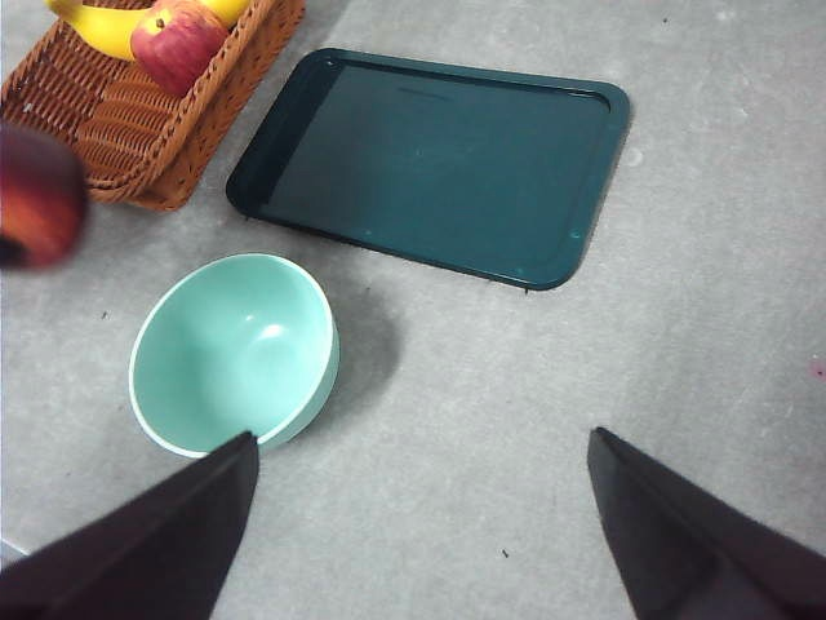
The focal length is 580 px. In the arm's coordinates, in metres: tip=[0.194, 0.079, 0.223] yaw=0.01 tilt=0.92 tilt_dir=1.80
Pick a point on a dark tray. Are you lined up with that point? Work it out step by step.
Dark tray: at (433, 160)
Where the gripper would land if it went straight down: (527, 561)
Gap right in the image ≈ -0.044 m
Gap up in the image ≈ 0.261 m
Image right, in the arm's axes = (cos(yaw), sin(yaw)) = (cos(0.01), sin(0.01)) = (1.000, 0.010)
Image up, in the arm's axes = (-sin(yaw), cos(yaw)) = (-0.010, 1.000)
Move = gap right * image right + gap up * image up = -0.044 * (1.000, 0.010) + 0.261 * (-0.010, 1.000) = (-0.047, 0.261) m
Goal = tip + move = (0.194, 0.079) + (-0.047, 0.261) = (0.147, 0.340) m
Length of the move = sqrt((-0.047)^2 + 0.261^2) = 0.265 m
Lined up (within 0.02 m)? 0.265 >= 0.02, so no
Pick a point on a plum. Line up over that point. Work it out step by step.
Plum: at (40, 194)
Where the gripper would land if it went straight down: (527, 561)
Gap right in the image ≈ -0.158 m
Gap up in the image ≈ 0.113 m
Image right, in the arm's axes = (cos(yaw), sin(yaw)) = (cos(0.01), sin(0.01)) = (1.000, 0.010)
Image up, in the arm's axes = (-sin(yaw), cos(yaw)) = (-0.010, 1.000)
Move = gap right * image right + gap up * image up = -0.158 * (1.000, 0.010) + 0.113 * (-0.010, 1.000) = (-0.159, 0.111) m
Goal = tip + move = (0.194, 0.079) + (-0.159, 0.111) = (0.035, 0.190) m
Length of the move = sqrt((-0.159)^2 + 0.111^2) = 0.194 m
Already lined up (within 0.02 m)? 0.194 >= 0.02, so no
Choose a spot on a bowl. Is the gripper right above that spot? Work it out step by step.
Bowl: at (234, 351)
Where the gripper would land if it went straight down: (527, 561)
Gap right in the image ≈ -0.181 m
Gap up in the image ≈ 0.129 m
Image right, in the arm's axes = (cos(yaw), sin(yaw)) = (cos(0.01), sin(0.01)) = (1.000, 0.010)
Image up, in the arm's axes = (-sin(yaw), cos(yaw)) = (-0.010, 1.000)
Move = gap right * image right + gap up * image up = -0.181 * (1.000, 0.010) + 0.129 * (-0.010, 1.000) = (-0.182, 0.127) m
Goal = tip + move = (0.194, 0.079) + (-0.182, 0.127) = (0.012, 0.206) m
Length of the move = sqrt((-0.182)^2 + 0.127^2) = 0.222 m
Lined up (within 0.02 m)? 0.222 >= 0.02, so no
